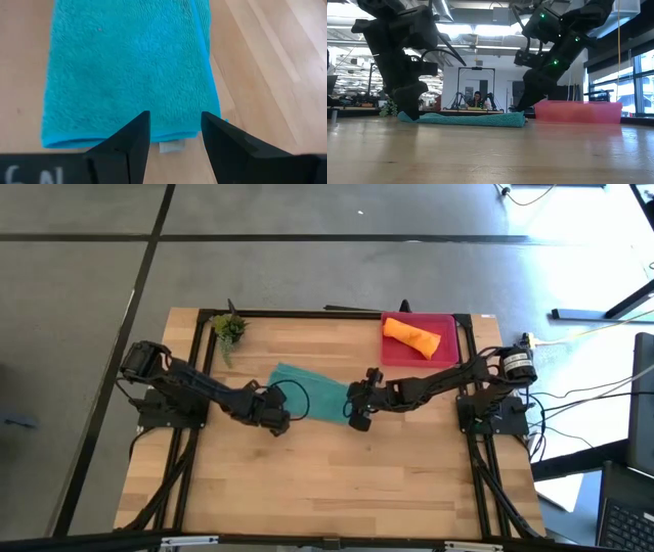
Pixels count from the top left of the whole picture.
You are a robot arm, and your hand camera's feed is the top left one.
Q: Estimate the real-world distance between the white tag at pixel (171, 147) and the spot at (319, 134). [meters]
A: Looks like 0.154 m.
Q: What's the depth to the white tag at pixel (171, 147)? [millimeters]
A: Roughly 139 mm from the viewpoint.
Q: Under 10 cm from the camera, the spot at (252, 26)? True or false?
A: False
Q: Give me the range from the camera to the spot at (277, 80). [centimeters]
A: Looks like 17.8 cm.
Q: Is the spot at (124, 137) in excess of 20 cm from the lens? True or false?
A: False
